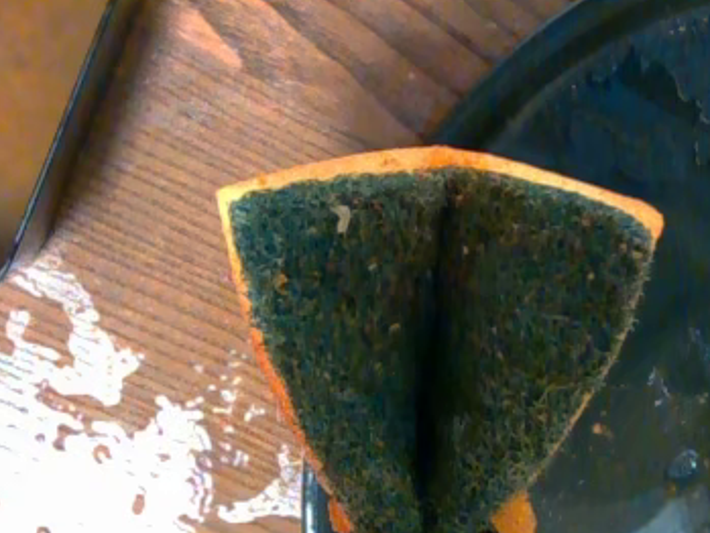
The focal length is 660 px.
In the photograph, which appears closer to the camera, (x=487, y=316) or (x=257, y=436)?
(x=487, y=316)

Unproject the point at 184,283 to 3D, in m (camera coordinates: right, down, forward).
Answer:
(-0.051, 0.006, 0.206)

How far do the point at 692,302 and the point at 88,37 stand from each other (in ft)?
0.685

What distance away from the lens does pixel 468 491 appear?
0.075 meters

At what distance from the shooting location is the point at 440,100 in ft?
0.693

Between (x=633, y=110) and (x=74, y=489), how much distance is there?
21.3 cm

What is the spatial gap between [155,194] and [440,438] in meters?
0.149

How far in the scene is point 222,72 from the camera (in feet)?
0.671

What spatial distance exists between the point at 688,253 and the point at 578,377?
17.1 cm

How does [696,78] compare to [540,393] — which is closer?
[540,393]

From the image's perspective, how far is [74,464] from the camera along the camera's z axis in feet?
0.675

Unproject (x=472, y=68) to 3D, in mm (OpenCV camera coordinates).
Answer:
(38, -63, 212)

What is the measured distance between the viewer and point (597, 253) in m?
0.073

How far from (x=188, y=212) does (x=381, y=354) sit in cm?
14.0

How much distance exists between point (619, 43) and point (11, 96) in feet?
0.596

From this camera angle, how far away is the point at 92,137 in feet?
0.663

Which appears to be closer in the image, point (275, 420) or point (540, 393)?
point (540, 393)

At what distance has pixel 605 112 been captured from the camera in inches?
8.31

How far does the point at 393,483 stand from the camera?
7.7 centimetres

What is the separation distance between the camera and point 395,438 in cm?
7.8

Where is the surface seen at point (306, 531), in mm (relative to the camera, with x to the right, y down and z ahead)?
(-15, 86, 211)
